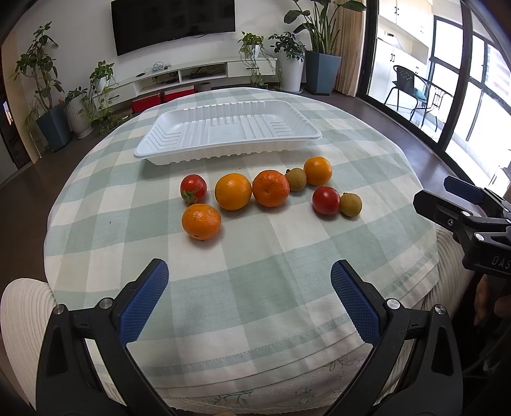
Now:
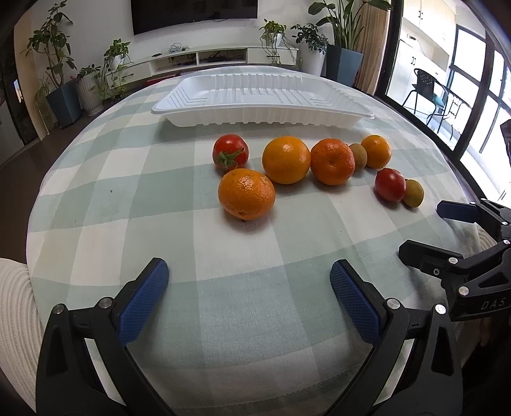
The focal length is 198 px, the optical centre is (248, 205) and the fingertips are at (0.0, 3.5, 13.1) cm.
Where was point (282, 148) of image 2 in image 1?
[227, 184]
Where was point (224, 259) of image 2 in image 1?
[186, 268]
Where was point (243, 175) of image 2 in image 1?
[194, 210]
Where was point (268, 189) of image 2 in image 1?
[213, 219]
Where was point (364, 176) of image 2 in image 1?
[305, 194]
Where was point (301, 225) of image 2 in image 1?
[241, 241]
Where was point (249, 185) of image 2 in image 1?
[199, 217]
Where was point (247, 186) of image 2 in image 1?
[197, 218]
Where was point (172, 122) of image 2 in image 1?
[151, 161]
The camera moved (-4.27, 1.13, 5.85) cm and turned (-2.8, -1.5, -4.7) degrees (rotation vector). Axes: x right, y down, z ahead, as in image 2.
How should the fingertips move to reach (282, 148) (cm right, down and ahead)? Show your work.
Match in image 1: (227, 184)
Lens distortion: small
Corrected for the turn = (227, 184) rotated by (2.8, 1.5, 4.7) degrees = (234, 173)
Parallax in x = 234 - 282 = -48 px
Pixels from centre = 234 - 248 = -14 px
Depth = (focal length * move right - pixels from centre * move ahead) / parallax = (198 * (-4.27) - (-14) * 5.85) / (-48) = (-845.46 - (-81.9)) / (-48) = -763.56 / (-48) = 15.9 cm
Right of the camera = (x - centre x) * depth / focal length = (282 - 248) * 15.9 / 198 = 2.7 cm
Down from the camera = (y - centre y) * depth / focal length = (148 - 205) * 15.9 / 198 = -4.6 cm
Offset = (right, down, depth) - fingertips = (2.7, -4.6, 15.9) - (0.0, 3.5, 13.1) = (2.7, -8.1, 2.8) cm
Would closing now pinch that exact spot? no
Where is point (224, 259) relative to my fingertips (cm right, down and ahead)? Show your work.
Match in image 1: (186, 268)
Lens distortion: too large to triangulate
Depth by eye ~ 12.4 cm
Right of the camera ~ -1.6 cm
Down from the camera ~ 3.5 cm
Offset = (right, down, depth) - fingertips = (-1.6, 3.5, 12.4) - (0.0, 3.5, 13.1) = (-1.6, 0.0, -0.7) cm
Would closing now pinch that exact spot? yes
